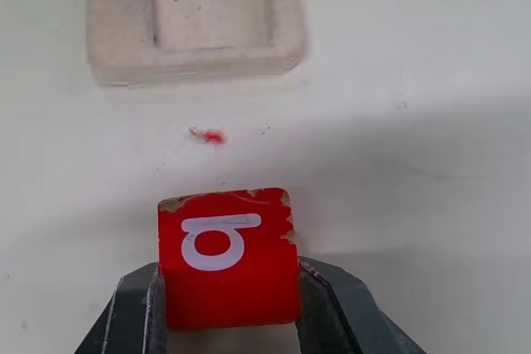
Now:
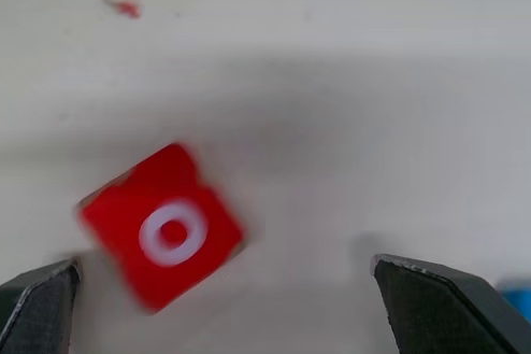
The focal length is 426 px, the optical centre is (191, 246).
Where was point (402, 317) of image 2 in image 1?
on the gripper
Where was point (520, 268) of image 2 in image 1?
out of view
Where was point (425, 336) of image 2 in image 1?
on the gripper
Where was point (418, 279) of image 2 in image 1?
on the gripper
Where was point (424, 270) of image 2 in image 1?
on the gripper
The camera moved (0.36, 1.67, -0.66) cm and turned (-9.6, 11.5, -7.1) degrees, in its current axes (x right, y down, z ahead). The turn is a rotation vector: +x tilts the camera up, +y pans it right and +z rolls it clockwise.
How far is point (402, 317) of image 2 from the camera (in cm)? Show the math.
In image 1: it moves with the camera, so can't triangulate
Estimated depth ≈ 9.0 cm
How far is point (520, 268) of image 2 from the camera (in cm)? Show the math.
In image 1: out of view, so can't triangulate
Estimated depth ≈ 11.9 cm
